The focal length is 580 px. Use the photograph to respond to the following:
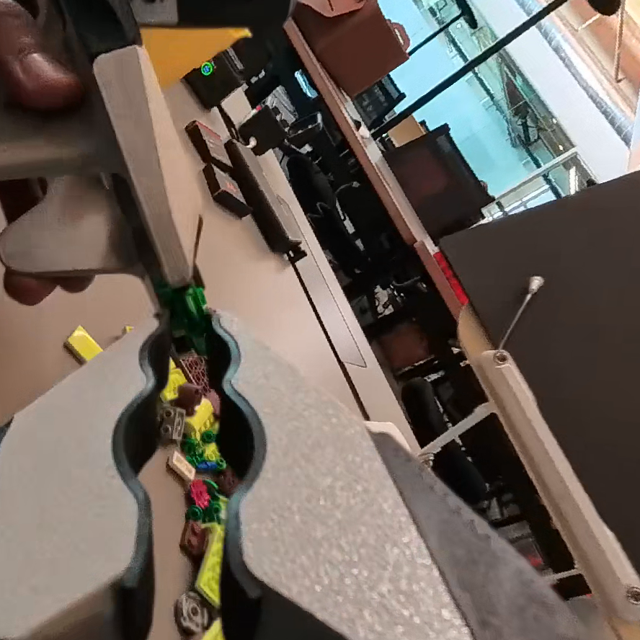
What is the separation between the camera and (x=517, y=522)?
377.8cm

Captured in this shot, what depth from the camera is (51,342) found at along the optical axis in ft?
0.792

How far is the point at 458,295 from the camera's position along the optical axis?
1.911 m

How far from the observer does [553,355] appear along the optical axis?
0.535 meters
